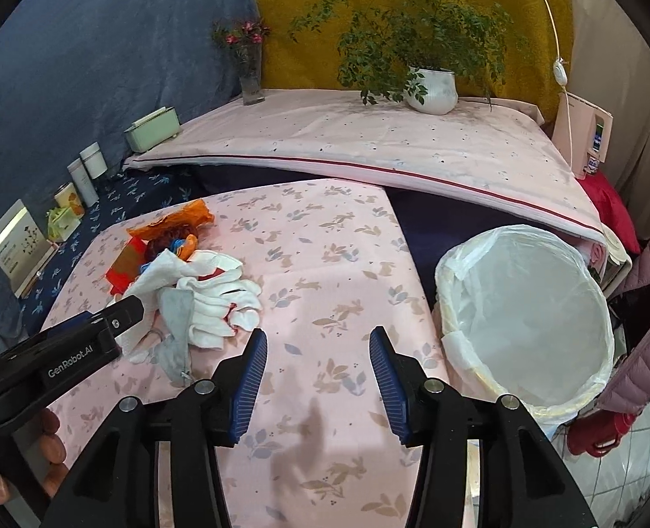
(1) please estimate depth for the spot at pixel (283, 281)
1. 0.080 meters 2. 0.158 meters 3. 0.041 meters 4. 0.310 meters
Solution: 4. 0.310 meters
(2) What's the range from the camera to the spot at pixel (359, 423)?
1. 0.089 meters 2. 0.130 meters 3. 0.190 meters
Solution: 3. 0.190 meters
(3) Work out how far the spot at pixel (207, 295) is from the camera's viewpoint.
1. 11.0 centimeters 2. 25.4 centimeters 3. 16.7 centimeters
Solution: 2. 25.4 centimeters
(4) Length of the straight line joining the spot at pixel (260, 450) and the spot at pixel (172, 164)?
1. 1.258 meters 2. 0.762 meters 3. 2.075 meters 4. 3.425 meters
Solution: 2. 0.762 meters
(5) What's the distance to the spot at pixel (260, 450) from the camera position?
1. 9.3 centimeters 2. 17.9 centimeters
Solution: 2. 17.9 centimeters
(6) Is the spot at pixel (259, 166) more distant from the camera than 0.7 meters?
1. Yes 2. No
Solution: 2. No
